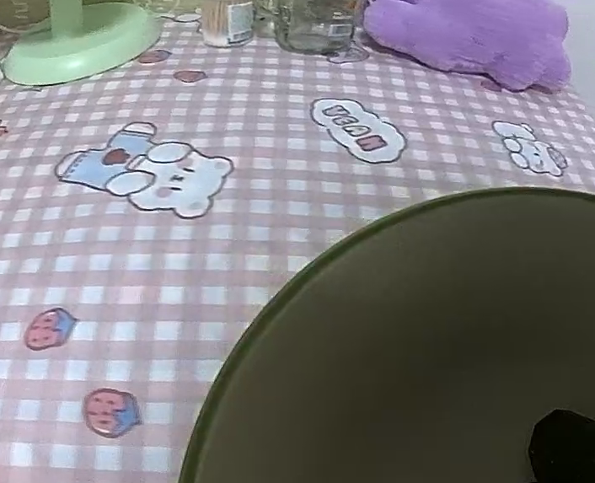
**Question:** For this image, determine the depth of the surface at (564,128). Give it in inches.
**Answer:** about 18.4 inches

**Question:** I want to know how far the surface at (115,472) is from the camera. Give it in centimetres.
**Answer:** about 21.3 centimetres

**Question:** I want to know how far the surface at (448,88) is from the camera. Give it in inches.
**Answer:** about 19.1 inches

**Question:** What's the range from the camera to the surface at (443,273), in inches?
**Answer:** about 3.6 inches

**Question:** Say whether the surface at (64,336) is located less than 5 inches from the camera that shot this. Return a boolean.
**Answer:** false

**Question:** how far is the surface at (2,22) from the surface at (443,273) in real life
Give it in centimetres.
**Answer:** about 71.6 centimetres

